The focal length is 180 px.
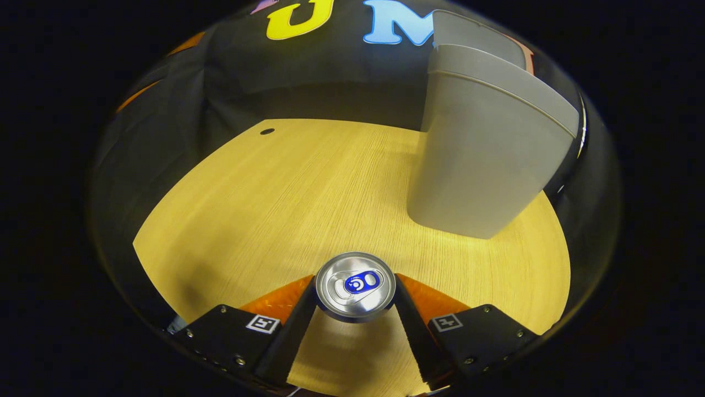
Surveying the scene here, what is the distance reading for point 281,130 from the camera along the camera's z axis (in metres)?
0.514

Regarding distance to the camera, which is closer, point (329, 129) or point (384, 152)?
point (384, 152)

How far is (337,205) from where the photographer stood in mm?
279

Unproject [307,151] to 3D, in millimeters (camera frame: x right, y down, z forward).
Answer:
(-118, -149, 406)

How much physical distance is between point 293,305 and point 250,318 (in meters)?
0.036

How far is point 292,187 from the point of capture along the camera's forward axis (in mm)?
309

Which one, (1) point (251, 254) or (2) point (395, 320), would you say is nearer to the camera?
(2) point (395, 320)

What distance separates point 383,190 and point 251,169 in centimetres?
30.5

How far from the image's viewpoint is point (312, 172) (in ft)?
1.113

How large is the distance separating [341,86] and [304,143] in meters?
0.265

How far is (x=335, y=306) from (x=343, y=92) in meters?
0.621

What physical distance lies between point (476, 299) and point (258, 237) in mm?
330

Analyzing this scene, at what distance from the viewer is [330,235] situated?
23.9 centimetres

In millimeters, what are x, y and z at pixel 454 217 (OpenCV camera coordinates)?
(141, 21, 219)

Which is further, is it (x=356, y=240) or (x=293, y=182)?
(x=293, y=182)

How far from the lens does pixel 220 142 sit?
0.600 meters

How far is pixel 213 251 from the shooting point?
0.205 m

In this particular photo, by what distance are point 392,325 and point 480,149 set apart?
23.6 cm

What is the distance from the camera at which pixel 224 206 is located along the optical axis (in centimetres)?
27.1

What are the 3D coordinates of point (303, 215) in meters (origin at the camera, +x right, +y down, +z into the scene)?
(-0.080, 0.020, 0.262)

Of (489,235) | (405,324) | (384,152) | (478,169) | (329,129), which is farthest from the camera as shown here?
(329,129)

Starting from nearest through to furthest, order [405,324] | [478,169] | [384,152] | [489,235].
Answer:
[405,324]
[478,169]
[489,235]
[384,152]

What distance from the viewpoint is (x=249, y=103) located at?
0.532 metres
